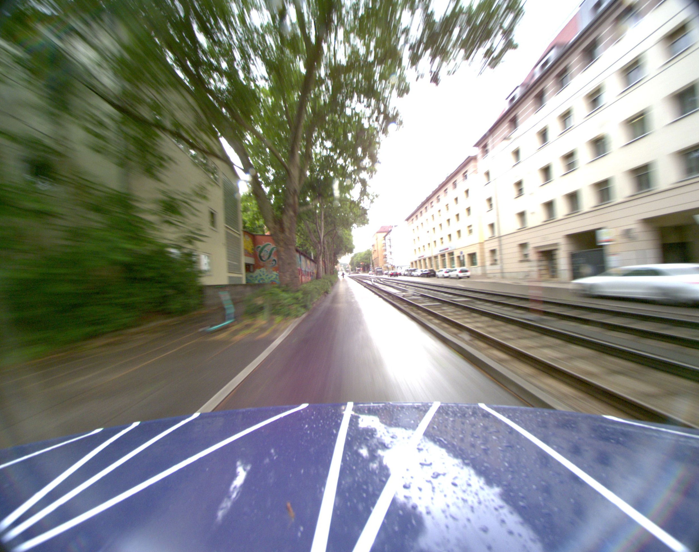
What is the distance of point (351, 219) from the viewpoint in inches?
1538

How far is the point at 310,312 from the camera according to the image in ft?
34.4

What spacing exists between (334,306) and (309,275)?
33.1 metres

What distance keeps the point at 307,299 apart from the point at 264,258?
54.2 ft

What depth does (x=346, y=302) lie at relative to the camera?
46.9 feet

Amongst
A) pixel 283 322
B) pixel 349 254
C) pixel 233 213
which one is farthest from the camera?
pixel 349 254

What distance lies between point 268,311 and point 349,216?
29898mm

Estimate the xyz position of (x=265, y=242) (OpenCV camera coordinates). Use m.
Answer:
(-8.21, -3.24, 25.03)

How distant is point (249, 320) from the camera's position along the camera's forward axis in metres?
8.25

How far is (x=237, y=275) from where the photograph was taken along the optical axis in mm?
19417

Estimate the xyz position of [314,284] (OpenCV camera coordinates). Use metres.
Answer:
(-2.79, 0.70, 20.32)

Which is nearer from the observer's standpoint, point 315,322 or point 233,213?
point 315,322

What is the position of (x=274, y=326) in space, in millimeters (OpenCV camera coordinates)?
(-2203, 1485, 7575)

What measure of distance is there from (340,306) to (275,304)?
15.1 ft

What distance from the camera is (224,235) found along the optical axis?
56.4 ft

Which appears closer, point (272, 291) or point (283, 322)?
point (283, 322)

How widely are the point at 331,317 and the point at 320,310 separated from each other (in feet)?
6.57

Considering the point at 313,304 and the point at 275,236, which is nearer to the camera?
the point at 275,236

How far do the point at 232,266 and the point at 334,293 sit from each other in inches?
305

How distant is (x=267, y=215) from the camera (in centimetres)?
1033

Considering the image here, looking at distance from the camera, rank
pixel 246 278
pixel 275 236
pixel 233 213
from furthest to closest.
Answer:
pixel 246 278 > pixel 233 213 > pixel 275 236

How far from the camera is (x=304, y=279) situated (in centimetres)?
3928

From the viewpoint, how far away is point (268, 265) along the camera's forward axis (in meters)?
25.0
